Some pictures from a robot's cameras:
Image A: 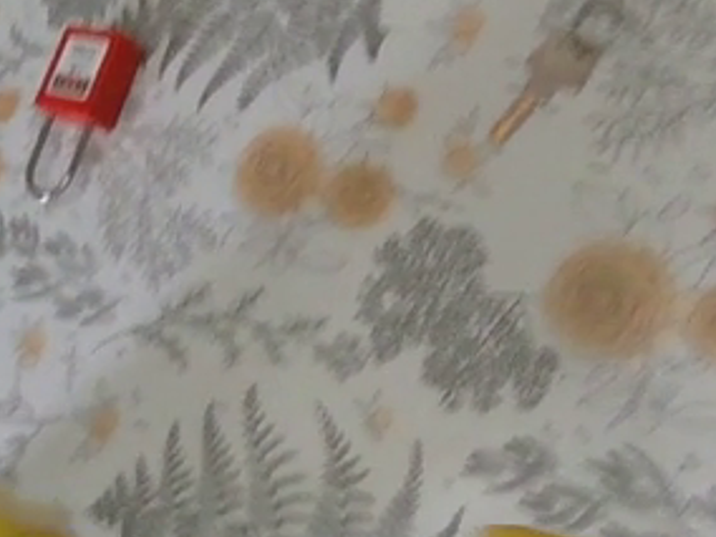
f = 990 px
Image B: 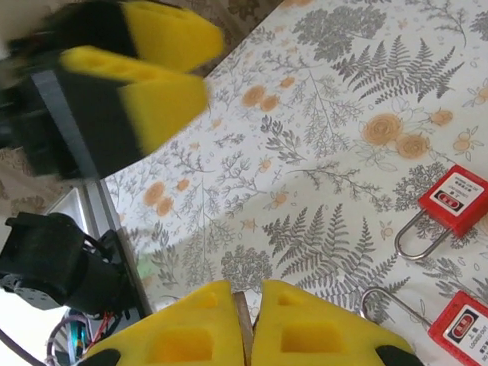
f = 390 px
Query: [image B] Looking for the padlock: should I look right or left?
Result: right
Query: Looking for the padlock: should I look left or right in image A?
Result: left
